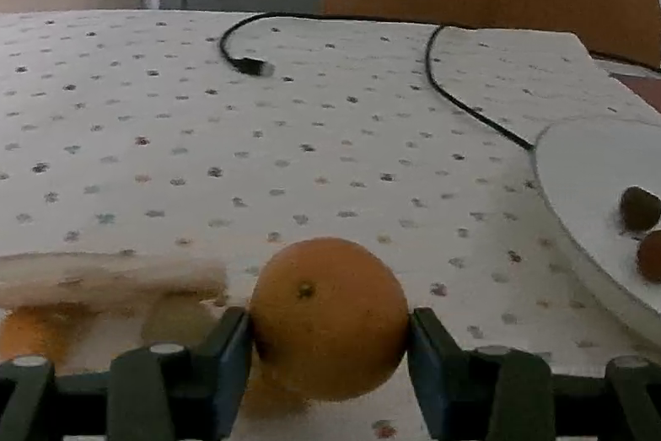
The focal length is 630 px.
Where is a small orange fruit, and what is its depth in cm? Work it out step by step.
Pixel: (328, 309)
Opposite edges: (313, 240), (348, 398)
Size in pixels = sqrt((348 - 313)^2 + (398 - 240)^2) = 162 px
Real size ≈ 3.9 cm
Depth = focal length * real size / size in pixels = 630 * 3.9 / 162 = 15.2 cm
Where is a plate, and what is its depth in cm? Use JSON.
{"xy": [590, 160], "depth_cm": 33.4}
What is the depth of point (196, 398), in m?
0.099
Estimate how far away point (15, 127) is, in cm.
31.0
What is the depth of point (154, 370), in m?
0.095
